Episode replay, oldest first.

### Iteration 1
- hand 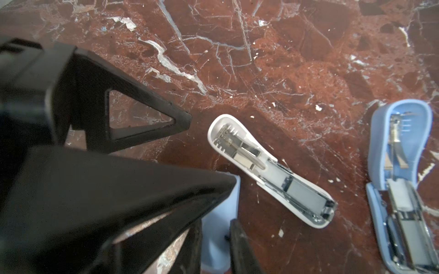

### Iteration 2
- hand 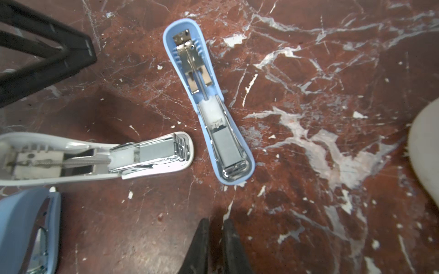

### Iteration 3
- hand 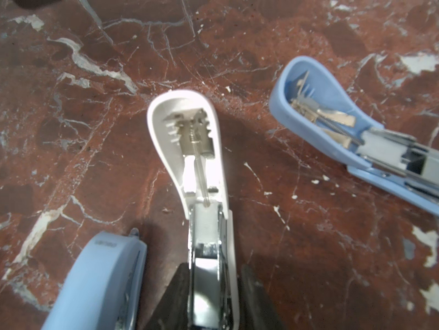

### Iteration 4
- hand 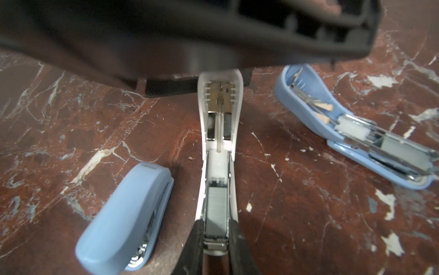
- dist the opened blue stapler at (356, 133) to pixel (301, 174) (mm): 44
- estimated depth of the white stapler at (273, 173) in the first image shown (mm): 123
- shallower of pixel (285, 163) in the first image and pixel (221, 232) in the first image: pixel (221, 232) in the first image
